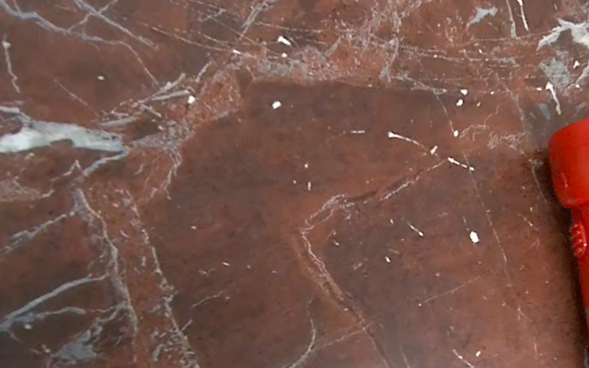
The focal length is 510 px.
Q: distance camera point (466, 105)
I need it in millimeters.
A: approx. 237 millimeters
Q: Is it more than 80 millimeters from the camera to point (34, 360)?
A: yes
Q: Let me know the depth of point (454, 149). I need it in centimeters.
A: approx. 22.8 centimeters
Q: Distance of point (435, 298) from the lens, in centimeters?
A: approx. 20.5 centimeters
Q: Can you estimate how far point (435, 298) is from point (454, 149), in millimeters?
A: approx. 65 millimeters
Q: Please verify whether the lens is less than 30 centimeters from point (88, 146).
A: yes
